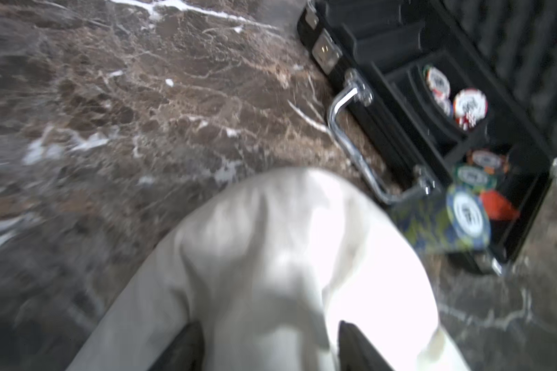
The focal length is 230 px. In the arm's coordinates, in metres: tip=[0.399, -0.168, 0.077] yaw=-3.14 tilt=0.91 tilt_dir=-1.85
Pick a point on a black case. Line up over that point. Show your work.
Black case: at (525, 51)
Spot straight below the gripper: (236, 322)
Error right in the picture ≈ 0.313 m
Error up in the picture ≈ 0.270 m
Picture right, in the arm's axes = (cos(yaw), sin(yaw)) = (cos(-3.14), sin(-3.14)) = (-1.000, -0.002)
Picture up, in the arm's axes = (-sin(yaw), cos(yaw)) = (0.002, -1.000)
Move = error right × picture right + error up × picture up = 0.313 × (-1.000, -0.002) + 0.270 × (0.002, -1.000) = (-0.312, -0.271) m
New position = tip + move = (0.399, -0.168) + (-0.312, -0.271) = (0.087, -0.439) m
Length of the move = √((-0.312)² + (-0.271)²) = 0.413 m
Lined up already (within 0.02 m)? 0.413 ≥ 0.02, so no
